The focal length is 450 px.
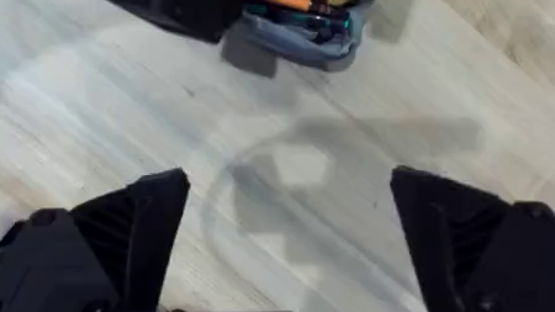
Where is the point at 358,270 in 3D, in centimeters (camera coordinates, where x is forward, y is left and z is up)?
(43.3, -7.7, -11.0)

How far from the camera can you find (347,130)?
0.418 meters

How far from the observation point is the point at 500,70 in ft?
1.330

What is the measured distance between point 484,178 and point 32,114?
42.8 centimetres

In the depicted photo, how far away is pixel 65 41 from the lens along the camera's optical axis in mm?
421

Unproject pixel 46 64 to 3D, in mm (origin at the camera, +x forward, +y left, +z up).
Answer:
(424, 216, 85)

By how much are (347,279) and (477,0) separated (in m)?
0.284

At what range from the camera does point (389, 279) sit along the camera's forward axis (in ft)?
1.417

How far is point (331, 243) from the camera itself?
1.414 feet

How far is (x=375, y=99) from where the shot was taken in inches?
16.29

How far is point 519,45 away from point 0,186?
19.84 inches

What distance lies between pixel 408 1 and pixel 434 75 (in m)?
0.071

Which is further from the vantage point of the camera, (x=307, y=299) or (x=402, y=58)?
(x=307, y=299)

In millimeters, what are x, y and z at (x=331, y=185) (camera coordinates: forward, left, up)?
(425, -51, -28)

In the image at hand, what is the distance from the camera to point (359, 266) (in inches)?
17.01

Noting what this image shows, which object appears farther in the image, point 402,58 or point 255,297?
point 255,297

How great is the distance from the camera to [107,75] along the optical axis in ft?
1.387

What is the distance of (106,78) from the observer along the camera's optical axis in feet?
1.389

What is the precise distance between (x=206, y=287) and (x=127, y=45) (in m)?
0.242

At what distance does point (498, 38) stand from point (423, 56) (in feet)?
0.226
